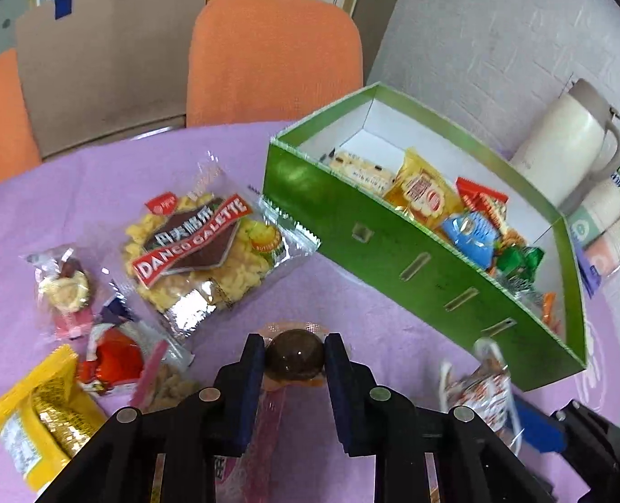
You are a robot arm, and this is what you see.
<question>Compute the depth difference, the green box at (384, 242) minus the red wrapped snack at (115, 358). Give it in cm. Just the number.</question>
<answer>7.0</answer>
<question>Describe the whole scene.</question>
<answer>A black gripper reaches over a table with a purple cover, where several packaged snacks are scattered. A green-sided box with a white interior sits to the right and holds more colourful wrapped snacks. Orange chairs, a piece of brown cardboard and a pale jug are visible around the table.</answer>
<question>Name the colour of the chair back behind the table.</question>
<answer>Orange.</answer>
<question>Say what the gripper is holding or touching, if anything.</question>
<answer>The gripper's fingers are closed around a small, dark, round item in clear packaging.</answer>
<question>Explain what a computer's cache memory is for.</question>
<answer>Cache memory keeps frequently used data close to the processor so that it can be reached more quickly.</answer>
